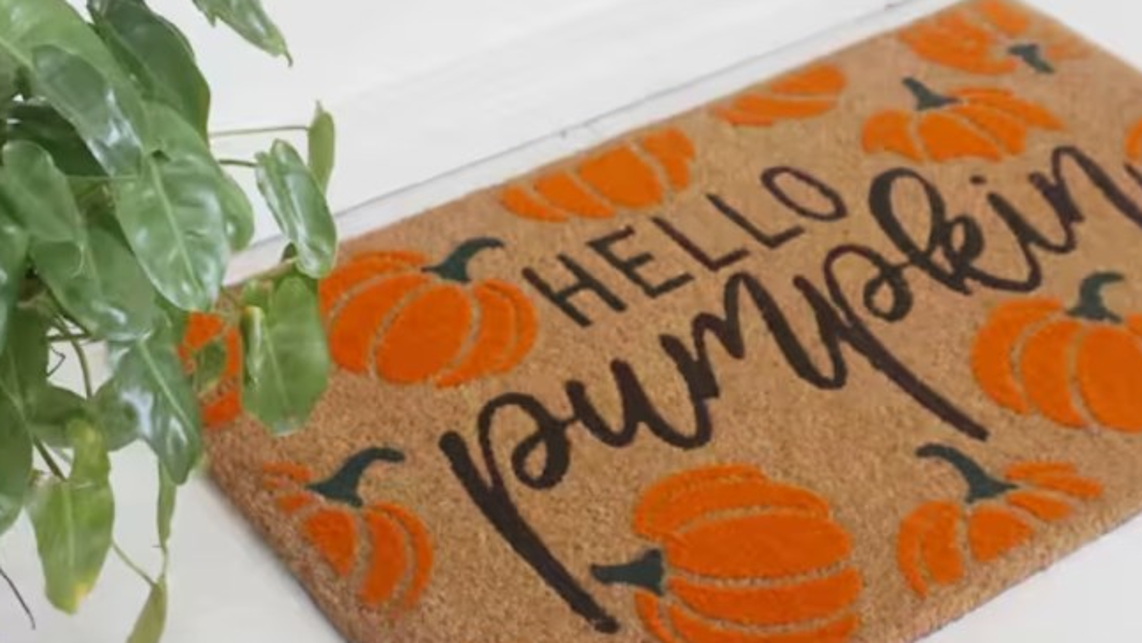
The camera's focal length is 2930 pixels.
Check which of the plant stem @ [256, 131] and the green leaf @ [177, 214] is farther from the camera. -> the plant stem
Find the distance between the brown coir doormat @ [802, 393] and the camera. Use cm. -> 193.3 cm
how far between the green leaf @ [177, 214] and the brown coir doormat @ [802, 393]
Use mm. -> 586 mm
